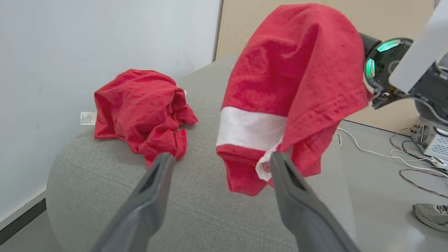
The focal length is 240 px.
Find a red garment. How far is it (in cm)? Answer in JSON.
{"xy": [143, 108], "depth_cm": 38.5}
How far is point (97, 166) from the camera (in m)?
0.40
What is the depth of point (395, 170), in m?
1.16
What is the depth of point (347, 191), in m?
0.45
